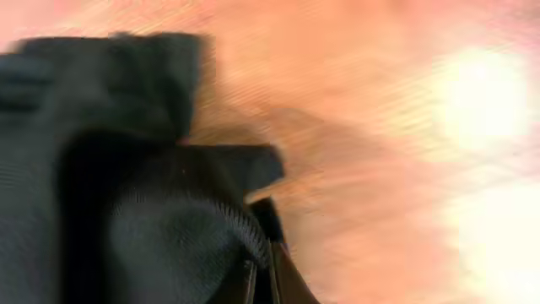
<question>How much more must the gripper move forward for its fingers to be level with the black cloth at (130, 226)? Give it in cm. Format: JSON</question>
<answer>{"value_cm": 3.7}</answer>
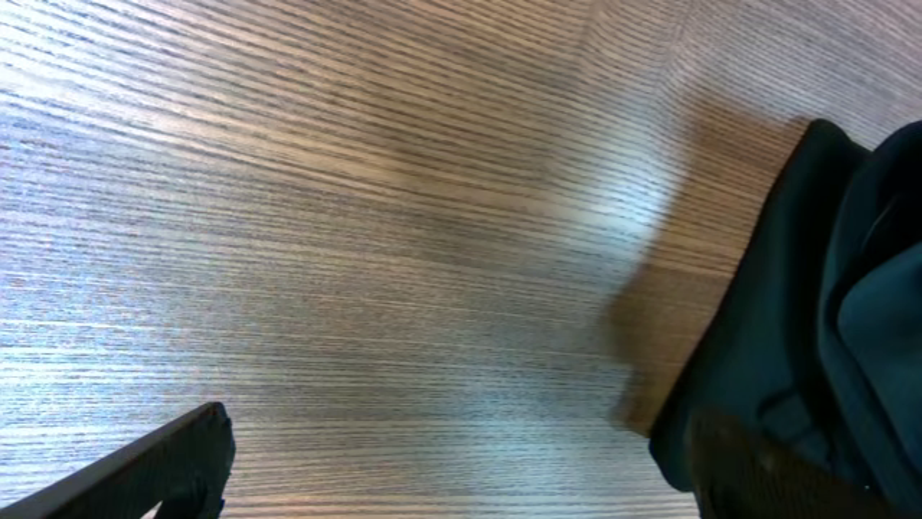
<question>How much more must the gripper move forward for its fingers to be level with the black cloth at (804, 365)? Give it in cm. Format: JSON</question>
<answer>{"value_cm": 11.3}</answer>
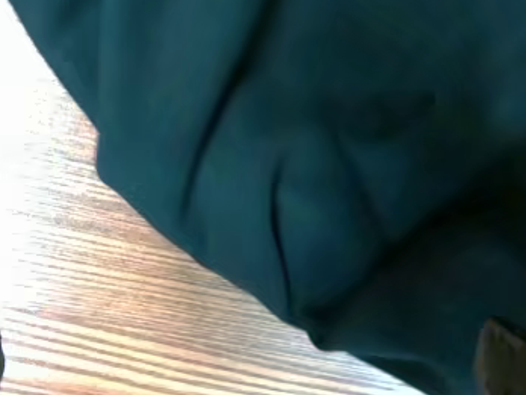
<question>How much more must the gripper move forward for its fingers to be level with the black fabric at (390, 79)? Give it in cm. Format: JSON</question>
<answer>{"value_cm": 9.5}</answer>
